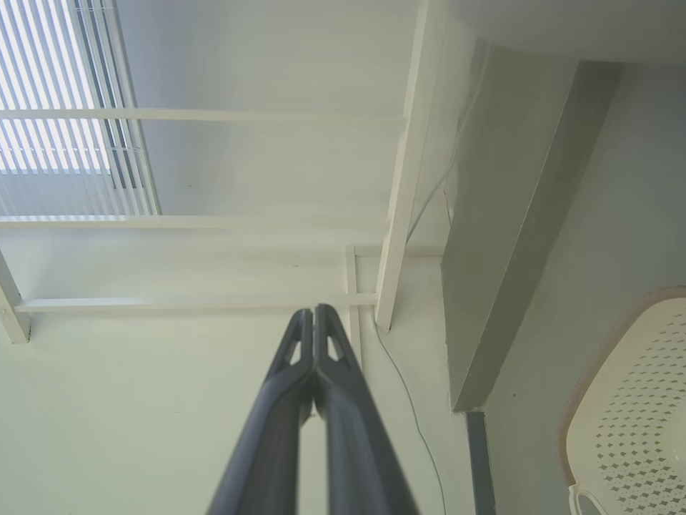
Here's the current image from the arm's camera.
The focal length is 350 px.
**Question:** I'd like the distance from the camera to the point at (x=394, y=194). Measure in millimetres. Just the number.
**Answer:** 772

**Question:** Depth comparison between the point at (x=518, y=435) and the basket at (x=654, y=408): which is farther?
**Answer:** point at (x=518, y=435)

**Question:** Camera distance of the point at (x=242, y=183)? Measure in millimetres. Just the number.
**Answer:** 980

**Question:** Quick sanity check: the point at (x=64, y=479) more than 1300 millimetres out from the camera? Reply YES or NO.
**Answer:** NO

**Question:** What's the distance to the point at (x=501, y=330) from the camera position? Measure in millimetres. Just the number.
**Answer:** 788

